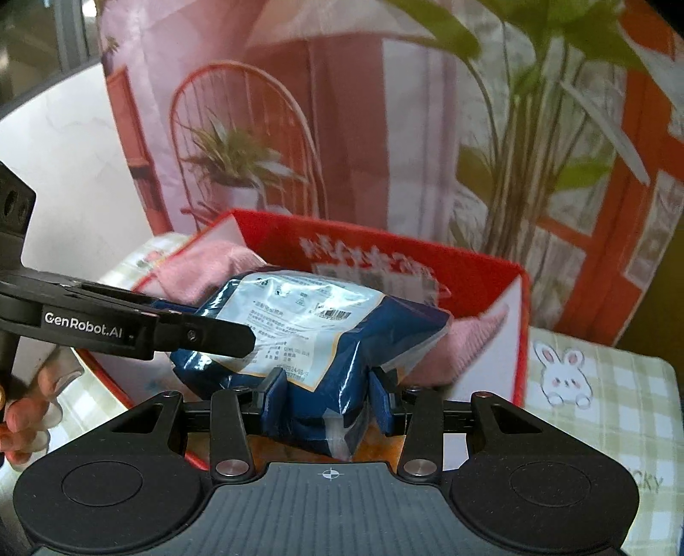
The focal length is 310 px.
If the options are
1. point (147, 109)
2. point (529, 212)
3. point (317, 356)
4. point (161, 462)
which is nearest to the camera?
point (161, 462)

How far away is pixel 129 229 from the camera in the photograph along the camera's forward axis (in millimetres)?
1030

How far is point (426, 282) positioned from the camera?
0.905ft

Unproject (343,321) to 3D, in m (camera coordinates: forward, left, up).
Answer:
(0.150, -0.008, -0.010)

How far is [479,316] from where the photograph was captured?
0.879ft

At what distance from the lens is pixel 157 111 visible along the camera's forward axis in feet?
1.912

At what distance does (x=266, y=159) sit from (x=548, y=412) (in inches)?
21.71

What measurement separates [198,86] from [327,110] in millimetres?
298

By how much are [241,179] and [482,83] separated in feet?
1.520

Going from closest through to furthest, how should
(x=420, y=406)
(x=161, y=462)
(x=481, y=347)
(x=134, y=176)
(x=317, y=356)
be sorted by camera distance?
(x=161, y=462) → (x=420, y=406) → (x=317, y=356) → (x=481, y=347) → (x=134, y=176)

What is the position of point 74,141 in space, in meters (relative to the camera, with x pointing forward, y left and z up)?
(0.738, 0.865, 0.542)

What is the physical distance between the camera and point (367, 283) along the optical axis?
0.311 metres

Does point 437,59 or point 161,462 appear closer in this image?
point 161,462

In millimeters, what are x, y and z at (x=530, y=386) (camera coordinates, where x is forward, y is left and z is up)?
(280, -217, -92)

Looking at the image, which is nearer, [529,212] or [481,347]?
[481,347]

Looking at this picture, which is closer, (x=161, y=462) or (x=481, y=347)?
(x=161, y=462)

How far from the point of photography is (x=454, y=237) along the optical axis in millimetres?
409

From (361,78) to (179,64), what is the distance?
0.404 m

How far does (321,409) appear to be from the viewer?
12.5cm

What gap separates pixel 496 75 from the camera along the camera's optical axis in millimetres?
244

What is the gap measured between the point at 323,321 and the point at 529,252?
1.085ft

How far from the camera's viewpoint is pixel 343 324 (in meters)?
0.149

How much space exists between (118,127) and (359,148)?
0.806 m
